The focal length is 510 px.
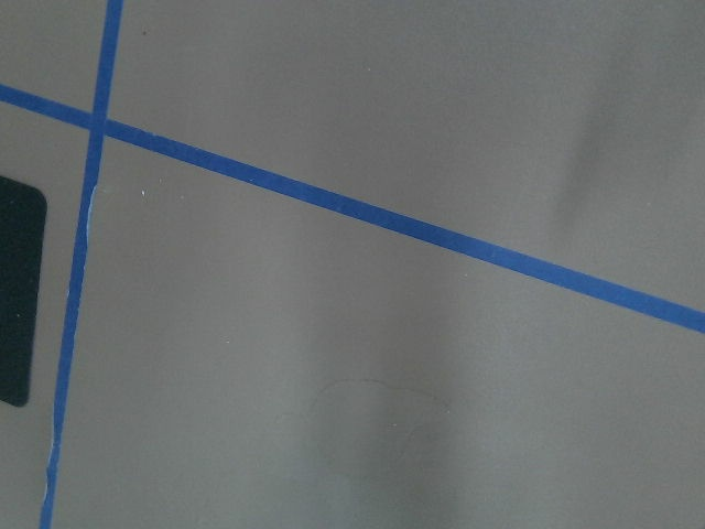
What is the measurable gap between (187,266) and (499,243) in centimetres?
18.3

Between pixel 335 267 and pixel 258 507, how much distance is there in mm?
179

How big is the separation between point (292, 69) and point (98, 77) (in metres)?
0.119

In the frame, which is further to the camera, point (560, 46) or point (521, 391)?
point (521, 391)

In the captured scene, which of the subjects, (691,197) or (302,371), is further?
(302,371)

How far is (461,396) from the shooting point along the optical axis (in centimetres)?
28.9

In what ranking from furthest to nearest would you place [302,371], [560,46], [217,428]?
[217,428], [302,371], [560,46]

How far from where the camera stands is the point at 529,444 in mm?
286

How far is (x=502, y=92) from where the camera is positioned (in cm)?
24.6

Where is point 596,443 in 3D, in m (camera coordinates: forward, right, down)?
(0.277, 0.133, 0.099)

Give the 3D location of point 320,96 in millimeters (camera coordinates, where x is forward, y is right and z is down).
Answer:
(267, -17, -87)

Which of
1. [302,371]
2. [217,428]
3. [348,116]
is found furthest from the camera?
[217,428]

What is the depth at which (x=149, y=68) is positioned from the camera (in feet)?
0.938

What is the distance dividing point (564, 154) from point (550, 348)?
101 mm

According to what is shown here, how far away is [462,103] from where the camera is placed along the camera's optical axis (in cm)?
25.2

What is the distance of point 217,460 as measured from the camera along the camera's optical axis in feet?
1.114

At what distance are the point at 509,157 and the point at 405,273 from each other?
81mm

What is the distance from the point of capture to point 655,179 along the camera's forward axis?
0.787 feet

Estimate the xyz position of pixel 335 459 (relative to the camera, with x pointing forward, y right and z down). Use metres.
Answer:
(0.318, -0.011, 0.123)

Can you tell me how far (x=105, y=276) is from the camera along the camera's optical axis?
32.5 centimetres

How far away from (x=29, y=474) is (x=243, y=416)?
0.196 meters

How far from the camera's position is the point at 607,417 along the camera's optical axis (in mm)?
272

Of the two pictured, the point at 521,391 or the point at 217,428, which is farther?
the point at 217,428
